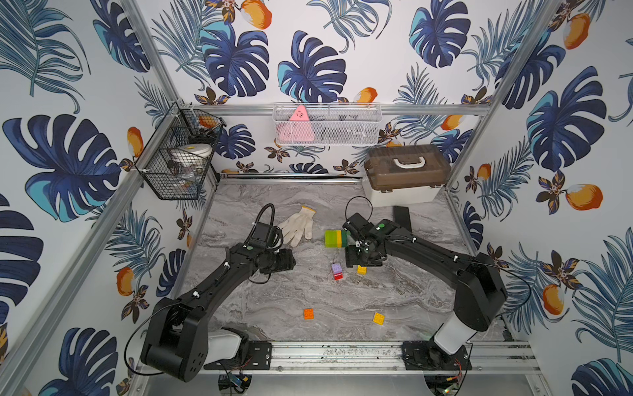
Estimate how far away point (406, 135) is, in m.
1.07
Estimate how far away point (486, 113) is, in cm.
95.1
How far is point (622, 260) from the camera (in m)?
0.54
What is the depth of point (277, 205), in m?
1.16
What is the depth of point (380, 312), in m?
0.84
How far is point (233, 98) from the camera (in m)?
0.93
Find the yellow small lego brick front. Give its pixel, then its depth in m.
(378, 318), 0.828 m
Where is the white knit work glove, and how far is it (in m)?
(292, 229), 1.053 m
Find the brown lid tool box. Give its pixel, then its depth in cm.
(391, 167), 101.4 cm
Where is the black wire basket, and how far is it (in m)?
(176, 158), 0.818 m
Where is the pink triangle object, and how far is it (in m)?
(299, 128), 0.885 m
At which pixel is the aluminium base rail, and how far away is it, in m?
(249, 358), 0.750 m
